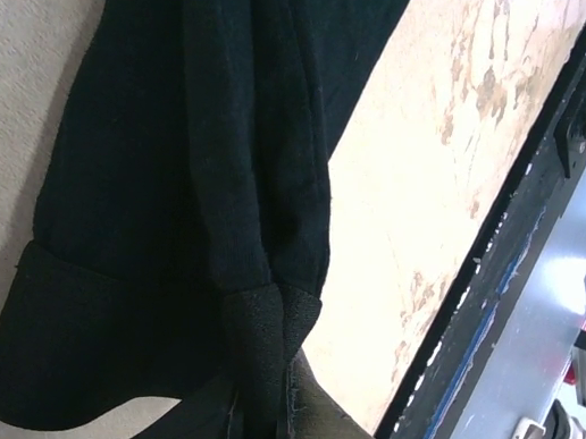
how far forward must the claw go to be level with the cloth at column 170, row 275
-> 0.8 cm.
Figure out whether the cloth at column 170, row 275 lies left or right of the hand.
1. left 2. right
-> 1. left
